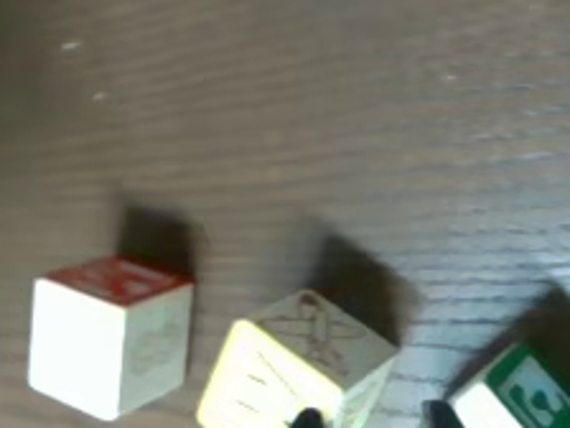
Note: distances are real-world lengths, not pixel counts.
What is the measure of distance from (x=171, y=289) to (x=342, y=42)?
79 millimetres

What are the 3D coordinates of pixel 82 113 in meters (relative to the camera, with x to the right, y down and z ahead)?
(-0.057, -0.029, 0.243)

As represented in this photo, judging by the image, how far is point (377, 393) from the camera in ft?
0.661

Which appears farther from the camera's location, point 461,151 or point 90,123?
point 90,123

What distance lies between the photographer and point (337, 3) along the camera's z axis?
0.635ft

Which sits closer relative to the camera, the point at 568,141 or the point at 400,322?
the point at 568,141

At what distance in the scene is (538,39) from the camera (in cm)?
16.9

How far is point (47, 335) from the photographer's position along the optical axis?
8.75 inches

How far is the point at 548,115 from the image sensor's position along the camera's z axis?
171 millimetres

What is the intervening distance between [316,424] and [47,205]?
185mm

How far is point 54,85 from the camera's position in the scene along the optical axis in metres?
0.247

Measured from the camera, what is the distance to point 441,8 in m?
0.180

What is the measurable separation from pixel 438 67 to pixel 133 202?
0.324ft

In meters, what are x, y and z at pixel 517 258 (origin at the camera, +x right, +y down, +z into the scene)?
(0.052, 0.010, 0.179)

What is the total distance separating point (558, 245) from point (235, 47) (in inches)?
3.71

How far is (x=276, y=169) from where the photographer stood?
0.689ft

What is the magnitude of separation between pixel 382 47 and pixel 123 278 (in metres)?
0.092

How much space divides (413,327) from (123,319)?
71mm

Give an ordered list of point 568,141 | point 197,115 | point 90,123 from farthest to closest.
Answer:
point 90,123
point 197,115
point 568,141

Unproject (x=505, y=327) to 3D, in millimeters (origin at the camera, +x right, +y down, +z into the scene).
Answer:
(50, 25, 183)

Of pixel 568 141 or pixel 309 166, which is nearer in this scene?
pixel 568 141

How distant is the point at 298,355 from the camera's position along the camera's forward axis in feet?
0.597

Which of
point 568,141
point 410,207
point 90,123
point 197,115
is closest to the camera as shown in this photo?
point 568,141
